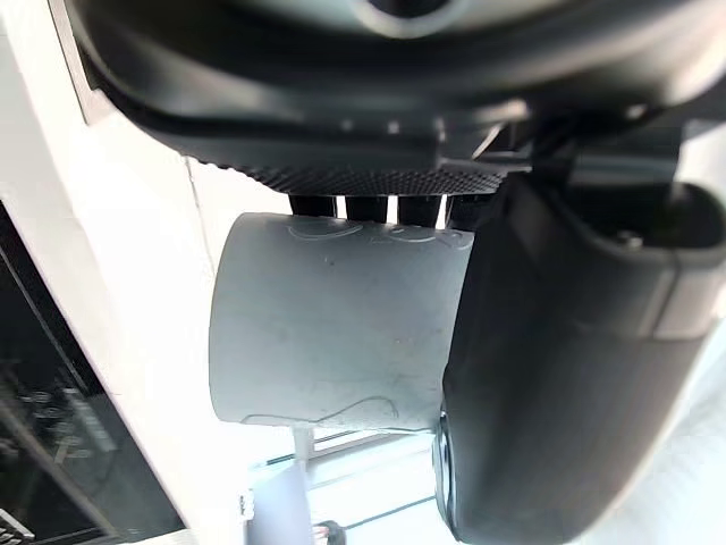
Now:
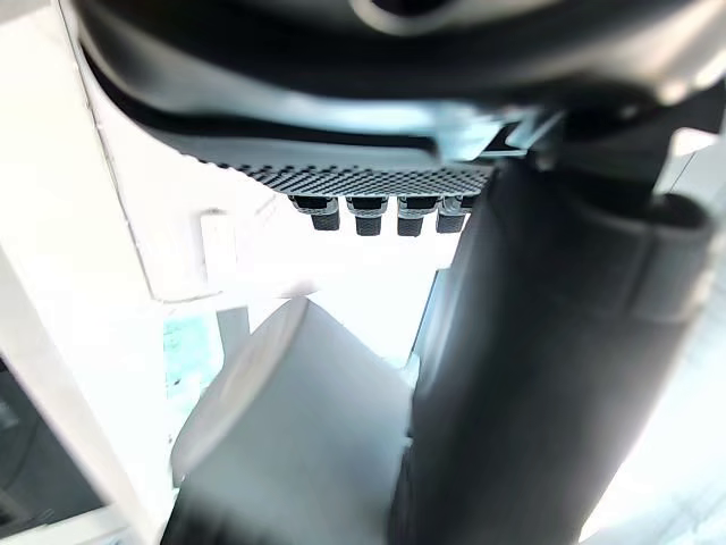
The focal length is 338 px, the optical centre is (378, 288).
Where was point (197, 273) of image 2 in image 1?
hidden
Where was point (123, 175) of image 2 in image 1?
[208, 211]
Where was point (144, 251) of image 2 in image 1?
hidden
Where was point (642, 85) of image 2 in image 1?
on the gripper
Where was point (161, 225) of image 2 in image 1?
hidden
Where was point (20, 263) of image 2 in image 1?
[123, 301]
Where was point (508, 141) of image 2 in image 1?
on the gripper
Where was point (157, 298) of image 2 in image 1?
hidden
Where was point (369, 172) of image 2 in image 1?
on the gripper
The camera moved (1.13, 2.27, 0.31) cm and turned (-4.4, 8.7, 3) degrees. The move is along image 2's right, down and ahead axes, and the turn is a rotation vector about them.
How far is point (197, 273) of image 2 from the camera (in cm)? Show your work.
Same point in image 1: hidden, so can't triangulate
Depth by eye: about 96.3 cm
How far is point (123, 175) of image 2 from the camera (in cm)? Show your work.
Same point in image 1: (208, 211)
Lens distortion: small
With the camera's turn undone = (208, 211) rotated by (4.4, -8.7, -3) degrees = (128, 186)
Shift in y = 186 - 175 = 11 px
Pixels from centre = 186 - 288 = -102 px
Depth = (focal length * move down - pixels from centre * move ahead) / shift = (338 * 2.27 - (-102) * 0.31) / 11 = (767.26 - (-31.62)) / 11 = 798.88 / 11 = 72.6 cm
